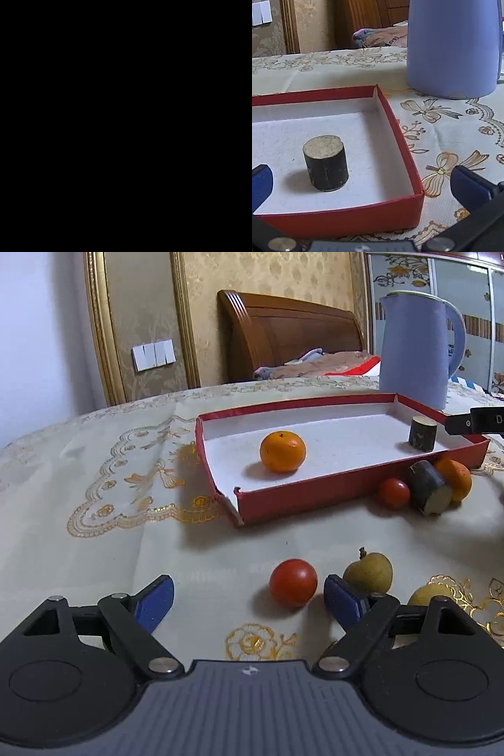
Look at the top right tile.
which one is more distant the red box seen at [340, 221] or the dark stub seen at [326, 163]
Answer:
dark stub
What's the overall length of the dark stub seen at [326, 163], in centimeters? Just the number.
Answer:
4.7
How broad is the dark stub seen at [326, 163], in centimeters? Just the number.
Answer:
3.2
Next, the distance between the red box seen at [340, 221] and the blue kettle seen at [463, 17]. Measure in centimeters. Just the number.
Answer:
29.7
